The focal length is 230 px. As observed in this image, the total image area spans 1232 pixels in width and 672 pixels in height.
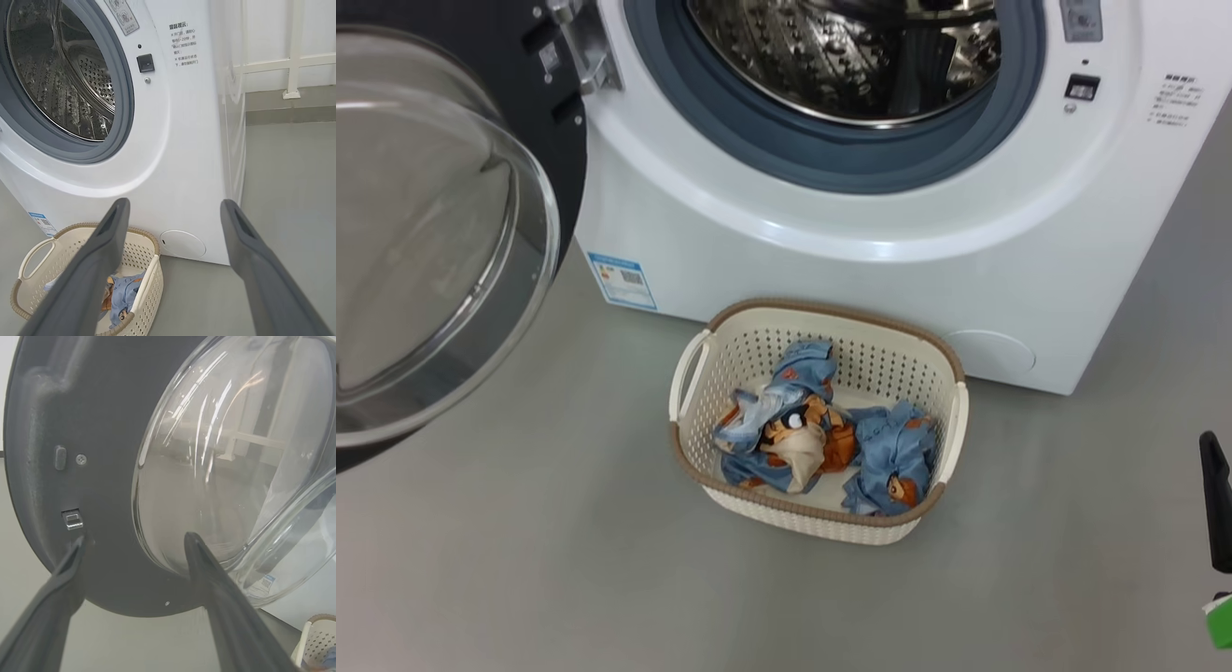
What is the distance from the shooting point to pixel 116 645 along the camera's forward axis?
1.690ft

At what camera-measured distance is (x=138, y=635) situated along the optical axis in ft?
1.767

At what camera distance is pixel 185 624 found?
0.574 meters

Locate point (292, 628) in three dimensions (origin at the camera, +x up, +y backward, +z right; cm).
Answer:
(-30.7, -60.1, 30.4)

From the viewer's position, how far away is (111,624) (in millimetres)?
549

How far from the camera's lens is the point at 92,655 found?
49.1 cm

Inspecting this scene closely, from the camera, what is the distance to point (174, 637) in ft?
1.792

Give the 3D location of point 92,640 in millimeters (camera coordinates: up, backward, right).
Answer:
(-309, -516, -172)

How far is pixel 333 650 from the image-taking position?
52.9 cm

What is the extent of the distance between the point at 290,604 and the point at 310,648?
0.315ft

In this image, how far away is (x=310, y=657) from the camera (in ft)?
1.773

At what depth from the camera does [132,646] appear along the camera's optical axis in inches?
20.32

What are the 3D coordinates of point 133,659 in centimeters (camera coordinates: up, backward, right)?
(-33.4, -49.6, -7.5)
